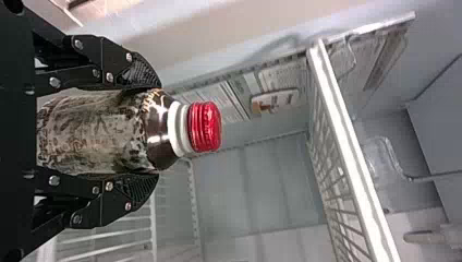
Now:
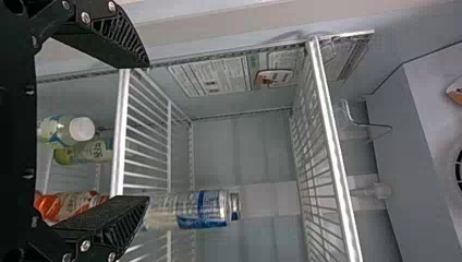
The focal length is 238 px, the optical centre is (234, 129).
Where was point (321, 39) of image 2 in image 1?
[330, 42]
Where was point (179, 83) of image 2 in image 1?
hidden
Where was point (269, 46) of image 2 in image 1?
[255, 63]
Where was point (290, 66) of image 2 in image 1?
[293, 83]
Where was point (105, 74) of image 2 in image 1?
hidden
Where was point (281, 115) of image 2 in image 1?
[297, 139]
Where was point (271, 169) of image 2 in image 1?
[293, 210]
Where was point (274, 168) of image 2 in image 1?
[296, 209]
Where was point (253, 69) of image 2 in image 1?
[243, 95]
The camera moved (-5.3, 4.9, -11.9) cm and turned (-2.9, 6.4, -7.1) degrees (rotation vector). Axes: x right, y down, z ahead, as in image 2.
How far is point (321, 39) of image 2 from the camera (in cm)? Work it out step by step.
Same point in image 1: (330, 42)
Lens distortion: small
With the camera's turn undone = (330, 42) rotated by (2.9, -6.4, 7.1) degrees = (312, 43)
Parallax in x = 312 − 321 = -9 px, too small to triangulate
Depth ≈ 36.1 cm
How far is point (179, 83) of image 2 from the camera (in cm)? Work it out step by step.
Same point in image 1: hidden, so can't triangulate
Depth ≈ 47.2 cm
